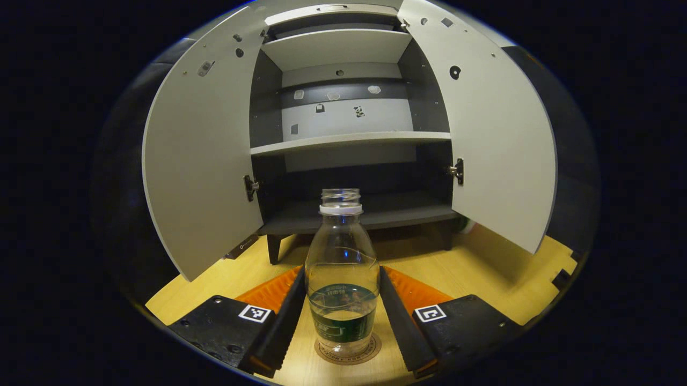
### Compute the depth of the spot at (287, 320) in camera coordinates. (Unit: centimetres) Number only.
7.3

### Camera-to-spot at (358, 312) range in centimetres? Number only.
10.6

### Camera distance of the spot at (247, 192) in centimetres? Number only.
30.4

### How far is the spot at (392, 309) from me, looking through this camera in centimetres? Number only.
8.8

